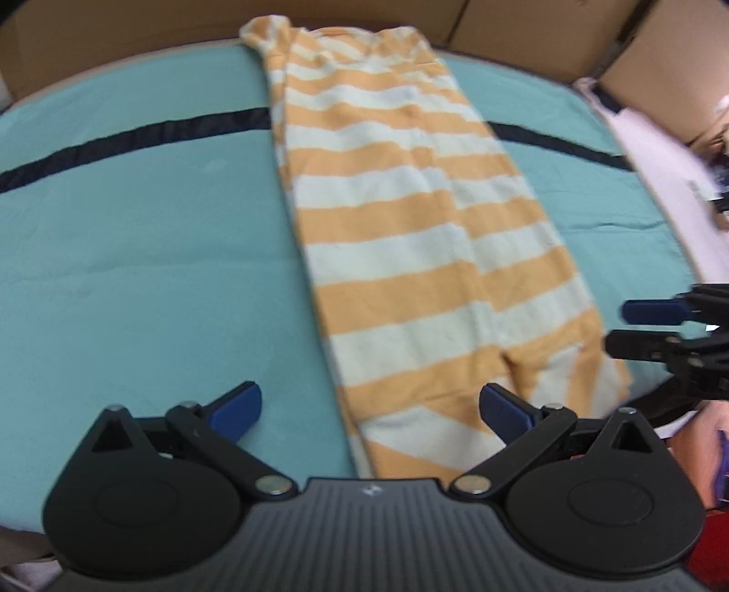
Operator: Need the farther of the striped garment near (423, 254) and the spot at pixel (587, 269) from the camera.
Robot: the spot at pixel (587, 269)
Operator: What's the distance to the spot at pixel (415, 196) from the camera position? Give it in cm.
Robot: 20.1 cm
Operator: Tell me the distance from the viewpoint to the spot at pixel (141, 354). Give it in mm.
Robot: 144 mm
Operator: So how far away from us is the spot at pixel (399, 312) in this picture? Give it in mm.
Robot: 171 mm
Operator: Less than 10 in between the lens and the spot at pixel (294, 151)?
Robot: yes
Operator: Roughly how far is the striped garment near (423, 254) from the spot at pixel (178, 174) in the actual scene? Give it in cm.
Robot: 17.4 cm
